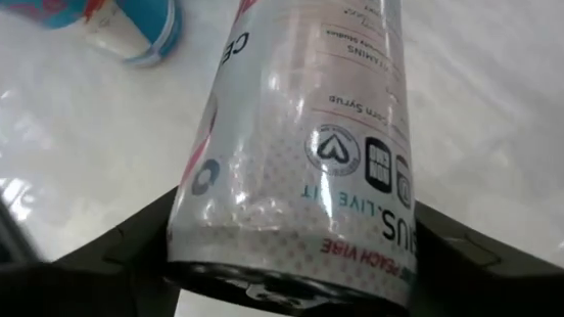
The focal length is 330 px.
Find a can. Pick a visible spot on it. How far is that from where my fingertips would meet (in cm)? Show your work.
Where the fingertips would meet: at (287, 198), depth ~ 10.9 cm
Can: at (292, 235), depth ~ 6.0 cm
Forward = object depth - fingertip depth = 6.0 - 10.9 = -4.9 cm
Right of the fingertips ~ -0.4 cm
Down from the fingertips ~ -0.2 cm
Total distance = sqrt(forward**2 + right**2 + down**2) = sqrt((-4.9)**2 + (-0.4)**2 + (-0.2)**2) = 4.9 cm
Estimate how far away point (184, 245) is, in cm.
6.6
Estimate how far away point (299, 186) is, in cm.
6.4
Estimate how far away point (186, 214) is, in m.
0.07
